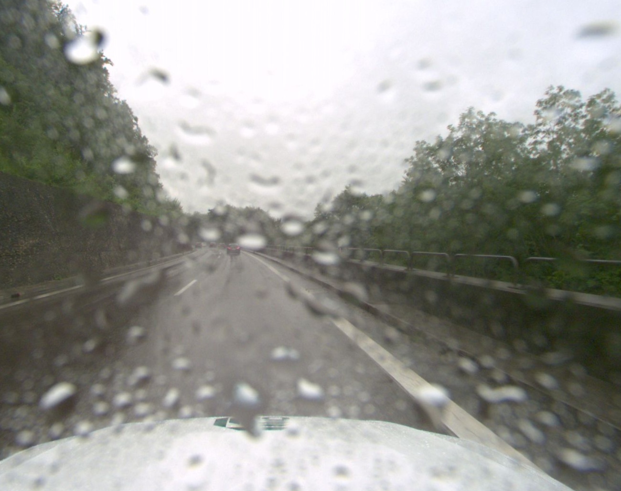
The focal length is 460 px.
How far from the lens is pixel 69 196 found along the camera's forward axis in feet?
70.4

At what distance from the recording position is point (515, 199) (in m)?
27.7

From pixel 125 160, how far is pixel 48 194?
60456 millimetres

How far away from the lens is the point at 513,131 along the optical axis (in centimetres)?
2734

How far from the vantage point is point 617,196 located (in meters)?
21.1

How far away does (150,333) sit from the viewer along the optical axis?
25.1 feet

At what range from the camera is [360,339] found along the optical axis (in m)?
7.36

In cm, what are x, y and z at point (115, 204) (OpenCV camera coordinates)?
(-1417, -292, 3165)

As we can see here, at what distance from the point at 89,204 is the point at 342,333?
2088 centimetres

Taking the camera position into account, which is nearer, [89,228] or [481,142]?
[89,228]

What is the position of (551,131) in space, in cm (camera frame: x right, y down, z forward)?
(1231, -593, 2640)

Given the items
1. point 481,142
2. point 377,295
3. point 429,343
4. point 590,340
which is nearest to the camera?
point 590,340

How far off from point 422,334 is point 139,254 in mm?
29914

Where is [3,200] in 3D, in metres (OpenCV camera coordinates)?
(-10.73, -1.54, 14.69)

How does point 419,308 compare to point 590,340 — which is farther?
point 419,308

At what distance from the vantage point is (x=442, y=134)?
102 feet

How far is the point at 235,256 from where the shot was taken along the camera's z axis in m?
60.0

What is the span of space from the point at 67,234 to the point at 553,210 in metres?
28.2

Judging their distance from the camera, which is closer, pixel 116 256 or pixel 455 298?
pixel 455 298

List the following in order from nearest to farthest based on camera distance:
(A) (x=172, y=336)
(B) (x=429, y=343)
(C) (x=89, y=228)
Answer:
(B) (x=429, y=343) → (A) (x=172, y=336) → (C) (x=89, y=228)

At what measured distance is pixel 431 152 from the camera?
106 feet

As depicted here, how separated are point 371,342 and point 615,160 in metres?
18.9

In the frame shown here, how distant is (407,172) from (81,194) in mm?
22253
